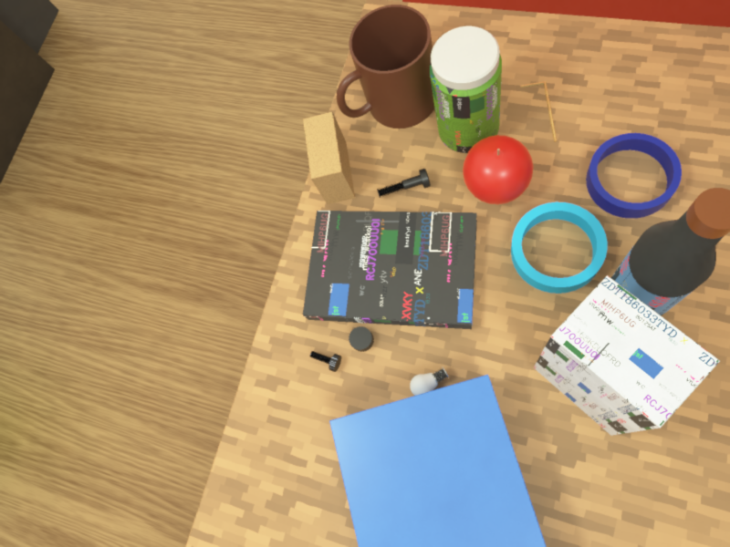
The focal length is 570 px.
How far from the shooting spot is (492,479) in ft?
1.66

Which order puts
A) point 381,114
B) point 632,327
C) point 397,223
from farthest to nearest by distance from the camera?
point 381,114 > point 397,223 > point 632,327

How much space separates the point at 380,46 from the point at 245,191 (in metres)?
1.00

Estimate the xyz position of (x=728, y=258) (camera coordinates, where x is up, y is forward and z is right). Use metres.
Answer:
(0.015, 0.582, 0.374)

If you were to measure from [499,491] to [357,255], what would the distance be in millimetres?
286

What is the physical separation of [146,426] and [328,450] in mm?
1023

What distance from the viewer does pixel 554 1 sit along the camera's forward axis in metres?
0.88

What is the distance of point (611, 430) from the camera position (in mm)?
533

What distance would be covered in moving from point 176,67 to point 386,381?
155.0cm

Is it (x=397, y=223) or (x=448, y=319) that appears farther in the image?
(x=397, y=223)

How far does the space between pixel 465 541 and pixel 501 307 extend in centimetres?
23.8

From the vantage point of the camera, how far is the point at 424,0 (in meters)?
0.96

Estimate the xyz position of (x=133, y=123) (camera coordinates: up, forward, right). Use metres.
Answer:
(0.470, 1.769, -0.724)

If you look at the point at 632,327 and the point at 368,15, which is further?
the point at 368,15

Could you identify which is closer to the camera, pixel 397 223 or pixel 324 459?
pixel 324 459

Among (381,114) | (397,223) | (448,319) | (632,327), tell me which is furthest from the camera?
(381,114)

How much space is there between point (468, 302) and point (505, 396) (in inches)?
4.08

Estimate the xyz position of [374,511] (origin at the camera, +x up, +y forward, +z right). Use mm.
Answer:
(-218, 516, 9)

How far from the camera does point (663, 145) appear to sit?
60.6 centimetres

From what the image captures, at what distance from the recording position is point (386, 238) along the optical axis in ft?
2.10

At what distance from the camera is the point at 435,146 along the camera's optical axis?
68.8cm

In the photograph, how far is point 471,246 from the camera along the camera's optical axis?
0.62m

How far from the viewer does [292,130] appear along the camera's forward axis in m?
1.64
